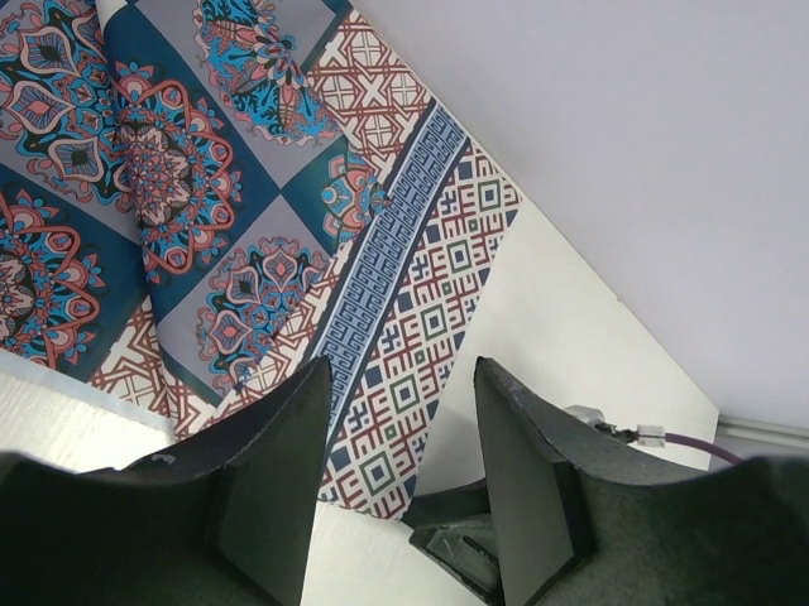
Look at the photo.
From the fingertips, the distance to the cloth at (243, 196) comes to 182 mm.
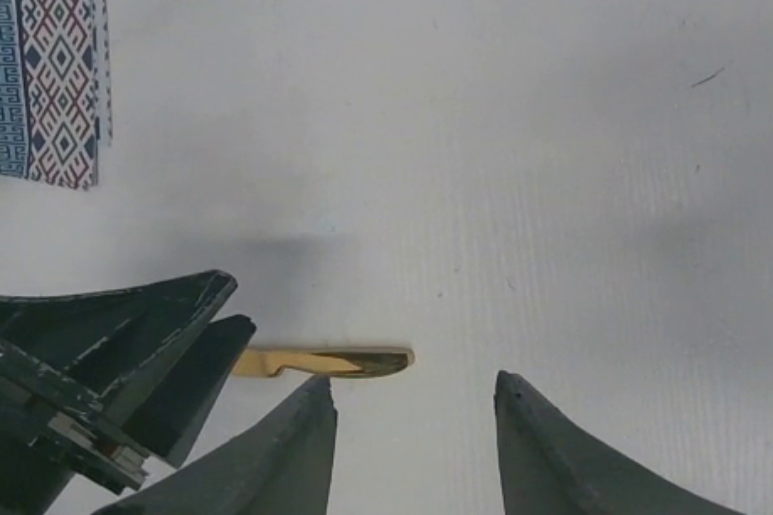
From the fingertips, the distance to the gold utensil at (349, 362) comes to 239 mm.
